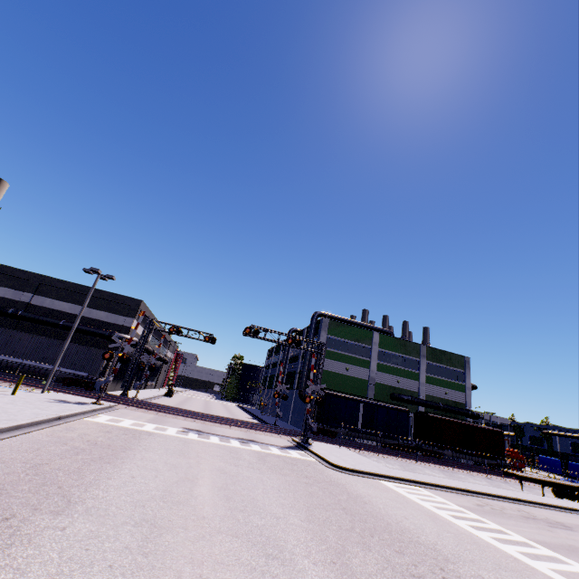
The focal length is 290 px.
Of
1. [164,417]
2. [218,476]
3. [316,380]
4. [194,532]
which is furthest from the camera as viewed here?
[316,380]

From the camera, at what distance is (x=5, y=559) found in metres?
4.60

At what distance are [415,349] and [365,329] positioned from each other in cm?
863

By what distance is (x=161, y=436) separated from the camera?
54.0 ft

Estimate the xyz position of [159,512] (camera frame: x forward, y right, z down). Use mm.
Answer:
(7285, -3267, 5612)

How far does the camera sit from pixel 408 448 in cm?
3369

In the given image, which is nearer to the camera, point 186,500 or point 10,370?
point 186,500

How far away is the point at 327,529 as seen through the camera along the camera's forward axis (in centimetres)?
842

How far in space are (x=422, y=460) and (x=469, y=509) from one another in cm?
1700

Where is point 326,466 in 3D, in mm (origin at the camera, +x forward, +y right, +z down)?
(17844, 2258, 10901)

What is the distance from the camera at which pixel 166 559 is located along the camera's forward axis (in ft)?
17.9

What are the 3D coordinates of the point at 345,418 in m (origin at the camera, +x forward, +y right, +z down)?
(32.59, 6.26, 14.51)

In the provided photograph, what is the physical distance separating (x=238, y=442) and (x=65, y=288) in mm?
28688

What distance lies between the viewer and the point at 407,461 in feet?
92.8

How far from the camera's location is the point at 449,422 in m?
35.8

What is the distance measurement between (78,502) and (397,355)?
41562 millimetres

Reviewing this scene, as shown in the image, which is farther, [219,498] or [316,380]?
[316,380]

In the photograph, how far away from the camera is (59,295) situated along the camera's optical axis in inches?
1324

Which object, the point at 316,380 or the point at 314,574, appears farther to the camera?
the point at 316,380

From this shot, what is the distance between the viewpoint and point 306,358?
39.6 m

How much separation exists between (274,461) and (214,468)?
4880 mm

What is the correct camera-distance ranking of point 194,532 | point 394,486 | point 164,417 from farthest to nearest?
1. point 164,417
2. point 394,486
3. point 194,532

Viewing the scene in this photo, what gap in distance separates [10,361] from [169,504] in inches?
1148
